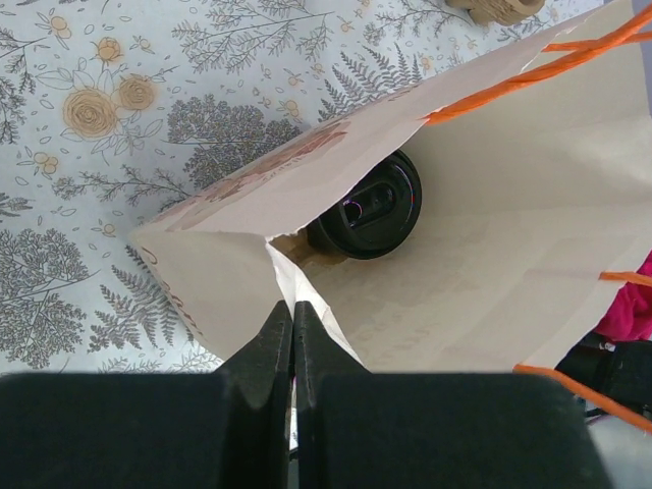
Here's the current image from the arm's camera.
Query: Is the spot at pixel (543, 281) or is the spot at pixel (3, 47) the farther one from the camera?
Result: the spot at pixel (3, 47)
Query: Is the spot at pixel (63, 67) less than 230 mm out from the lens? Reply YES or NO.
Result: NO
Query: Report the depth value at the spot at pixel (18, 337).
Result: 314 mm
Query: Along the viewing direction, how far away is the spot at pixel (622, 262)?
Result: 232 mm
